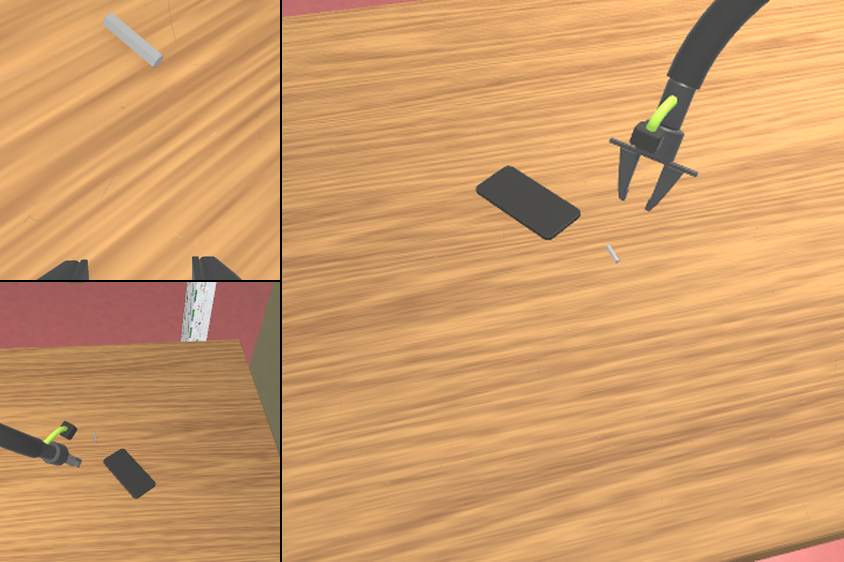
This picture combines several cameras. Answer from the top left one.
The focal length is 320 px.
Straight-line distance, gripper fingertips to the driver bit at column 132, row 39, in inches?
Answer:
Estimated at 3.7 in.
